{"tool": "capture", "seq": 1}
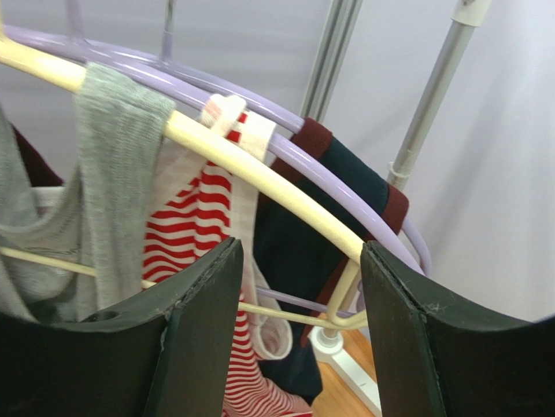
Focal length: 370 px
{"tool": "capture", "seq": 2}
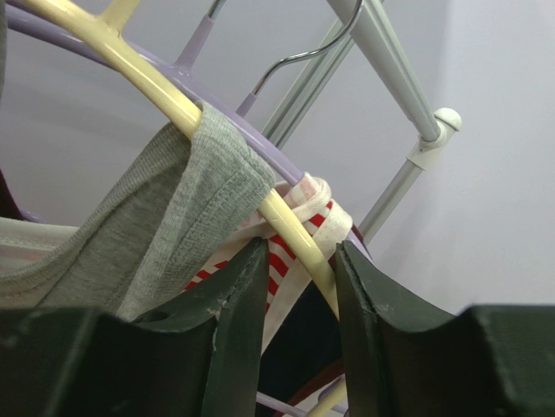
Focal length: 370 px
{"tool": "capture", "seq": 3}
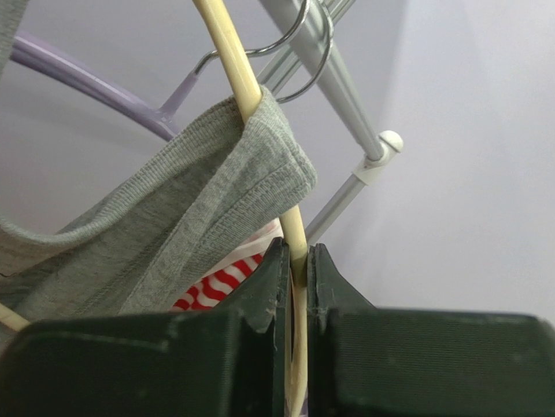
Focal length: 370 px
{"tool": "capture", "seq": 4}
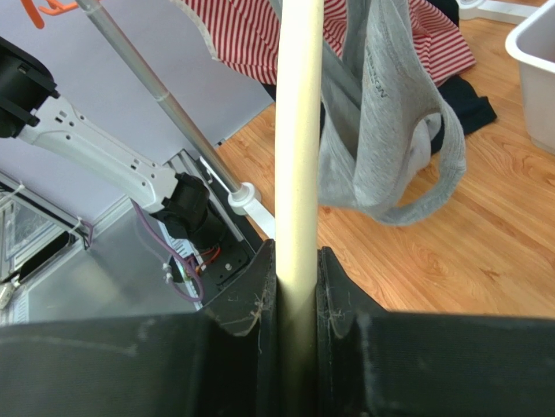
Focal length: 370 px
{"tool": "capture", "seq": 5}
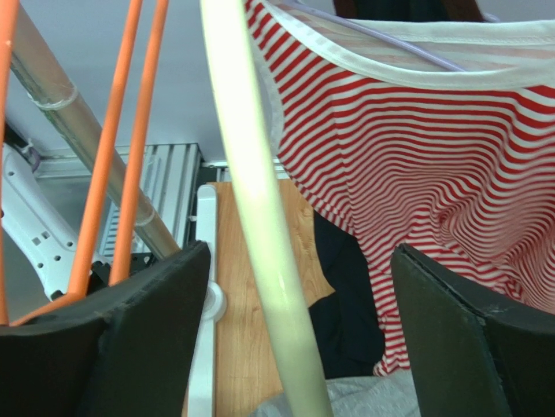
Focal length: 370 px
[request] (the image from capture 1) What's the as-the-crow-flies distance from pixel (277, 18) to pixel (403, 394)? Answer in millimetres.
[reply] Between pixel (277, 18) and pixel (403, 394), the distance is 539 mm.
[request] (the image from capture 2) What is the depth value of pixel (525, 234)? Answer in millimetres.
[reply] Measured from the camera, pixel (525, 234) is 436 mm away.
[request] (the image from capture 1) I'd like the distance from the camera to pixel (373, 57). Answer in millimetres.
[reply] Pixel (373, 57) sits 550 mm from the camera.
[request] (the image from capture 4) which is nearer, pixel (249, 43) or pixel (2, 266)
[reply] Of pixel (249, 43) and pixel (2, 266), the lower depth value goes to pixel (249, 43).
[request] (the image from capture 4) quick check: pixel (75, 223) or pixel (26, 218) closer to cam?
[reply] Comparing pixel (75, 223) and pixel (26, 218), the smaller distance from the camera belongs to pixel (75, 223).
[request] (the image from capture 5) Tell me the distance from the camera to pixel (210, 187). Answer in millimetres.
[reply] The camera depth at pixel (210, 187) is 613 mm.
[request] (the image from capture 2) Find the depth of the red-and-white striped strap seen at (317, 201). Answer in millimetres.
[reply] The distance from the camera to the red-and-white striped strap seen at (317, 201) is 145 mm.
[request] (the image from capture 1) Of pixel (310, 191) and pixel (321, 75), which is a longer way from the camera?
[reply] Checking pixel (310, 191) against pixel (321, 75), the farther from the camera turns out to be pixel (321, 75).
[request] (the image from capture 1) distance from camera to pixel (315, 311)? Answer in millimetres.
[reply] The camera sees pixel (315, 311) at a depth of 231 mm.
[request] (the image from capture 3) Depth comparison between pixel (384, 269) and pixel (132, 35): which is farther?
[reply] Depth comparison of pixel (384, 269) and pixel (132, 35): the farther is pixel (384, 269).
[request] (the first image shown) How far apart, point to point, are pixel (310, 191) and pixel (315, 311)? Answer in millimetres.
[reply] The distance separating pixel (310, 191) and pixel (315, 311) is roughly 86 mm.
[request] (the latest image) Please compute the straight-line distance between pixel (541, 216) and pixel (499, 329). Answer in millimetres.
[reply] The distance of pixel (541, 216) from pixel (499, 329) is about 222 mm.
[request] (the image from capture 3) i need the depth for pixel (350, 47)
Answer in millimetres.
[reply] From the lens, pixel (350, 47) is about 587 mm away.
